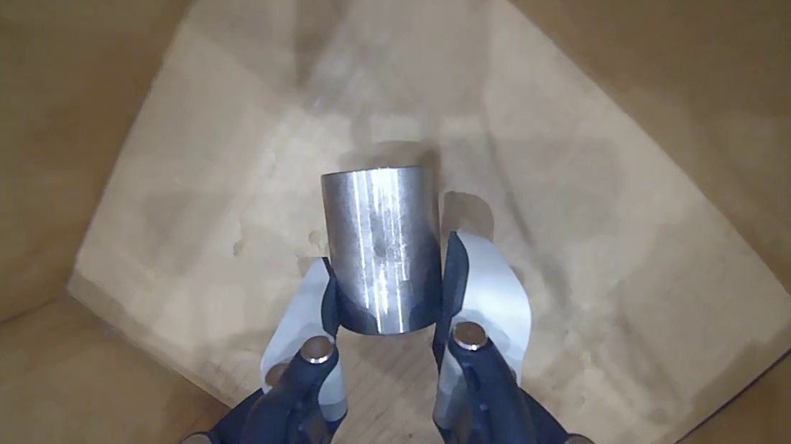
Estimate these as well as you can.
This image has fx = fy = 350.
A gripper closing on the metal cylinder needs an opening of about 34 millimeters.
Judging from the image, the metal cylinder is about 49 millimeters long.
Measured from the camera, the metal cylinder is 100 millimeters away.
